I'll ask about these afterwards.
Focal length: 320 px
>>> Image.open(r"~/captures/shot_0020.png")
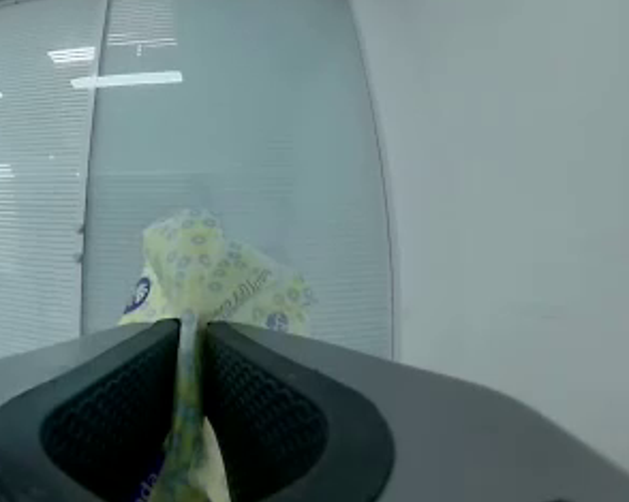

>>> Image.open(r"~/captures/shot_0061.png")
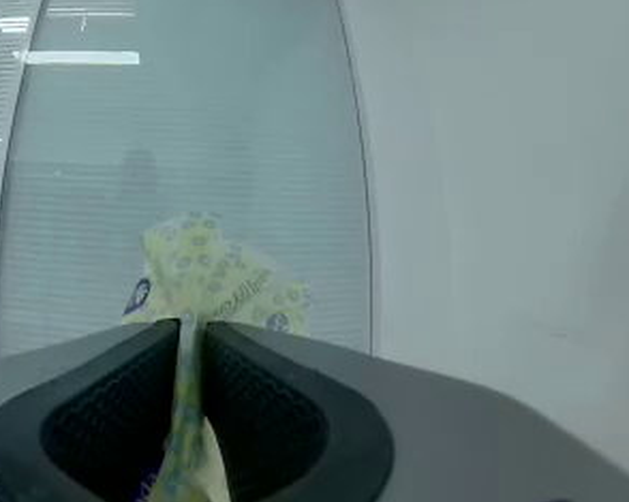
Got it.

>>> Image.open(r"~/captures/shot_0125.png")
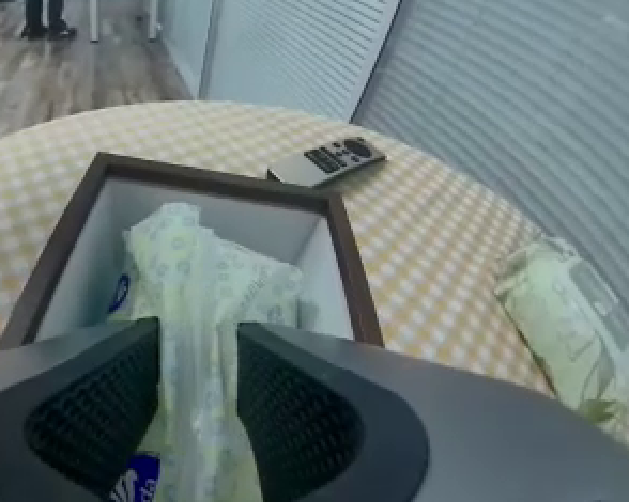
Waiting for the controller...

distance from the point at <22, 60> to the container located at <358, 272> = 264.4 cm
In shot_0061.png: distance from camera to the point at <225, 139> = 83.6 cm
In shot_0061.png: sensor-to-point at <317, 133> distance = 94.3 cm
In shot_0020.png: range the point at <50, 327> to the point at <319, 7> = 165.8 cm
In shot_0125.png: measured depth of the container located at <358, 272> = 14.7 cm
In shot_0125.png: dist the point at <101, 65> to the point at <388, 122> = 207.5 cm
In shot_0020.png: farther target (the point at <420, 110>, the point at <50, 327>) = the point at <420, 110>
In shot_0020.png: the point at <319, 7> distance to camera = 114.3 cm
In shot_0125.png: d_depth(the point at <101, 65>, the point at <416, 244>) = 129.9 cm
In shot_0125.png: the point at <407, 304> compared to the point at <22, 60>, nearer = the point at <407, 304>
